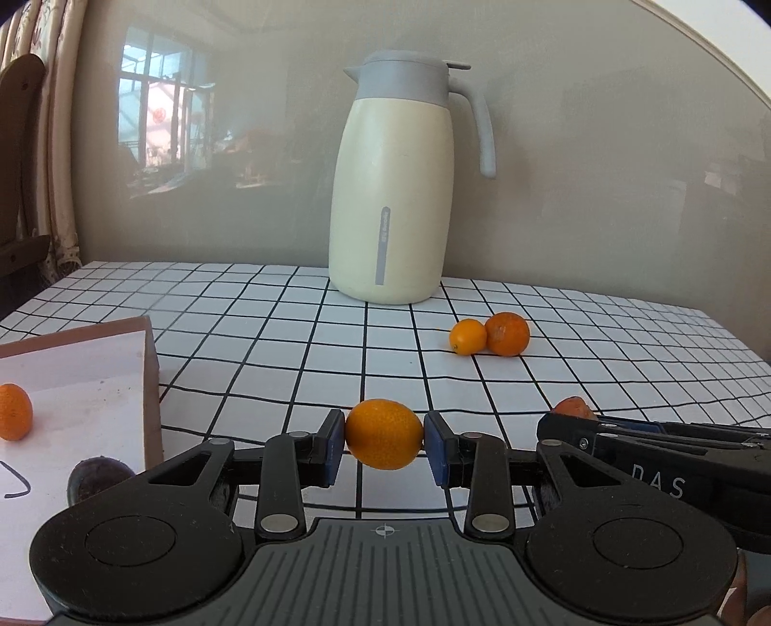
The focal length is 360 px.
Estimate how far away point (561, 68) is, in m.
0.370
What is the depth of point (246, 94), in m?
0.391
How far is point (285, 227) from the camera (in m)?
0.481
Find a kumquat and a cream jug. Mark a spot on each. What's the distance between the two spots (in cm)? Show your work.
Kumquat: at (384, 433), depth ~ 13.9 cm
Cream jug: at (390, 192), depth ~ 33.0 cm
Offset across the image ~ 17.6 cm
Depth offset = 33.0 - 13.9 = 19.1 cm
Straight-line distance = sqrt(offset across the image**2 + depth offset**2) = sqrt(17.6**2 + 19.1**2) = 26.0 cm
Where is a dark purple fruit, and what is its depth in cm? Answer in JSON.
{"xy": [98, 481], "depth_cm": 11.4}
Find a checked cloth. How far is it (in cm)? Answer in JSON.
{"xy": [288, 337], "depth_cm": 30.9}
